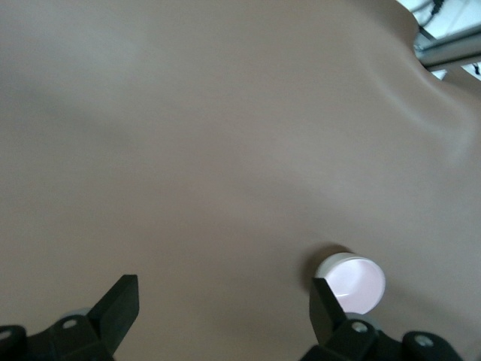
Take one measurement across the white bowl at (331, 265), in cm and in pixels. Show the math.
Physical size ~ 12.6 cm
Opposite edges: (332, 255), (376, 304)
Size in the image = sqrt((376 - 332)**2 + (304 - 255)**2) = 66 px
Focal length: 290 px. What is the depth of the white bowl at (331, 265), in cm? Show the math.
Depth = focal length * physical size / size in the image = 290 * 12.6 / 66 = 55.4 cm
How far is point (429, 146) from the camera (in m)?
0.537
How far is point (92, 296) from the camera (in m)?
0.508
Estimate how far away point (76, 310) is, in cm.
50.8
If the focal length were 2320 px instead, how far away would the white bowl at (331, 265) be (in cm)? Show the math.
Depth = focal length * physical size / size in the image = 2320 * 12.6 / 66 = 442.9 cm
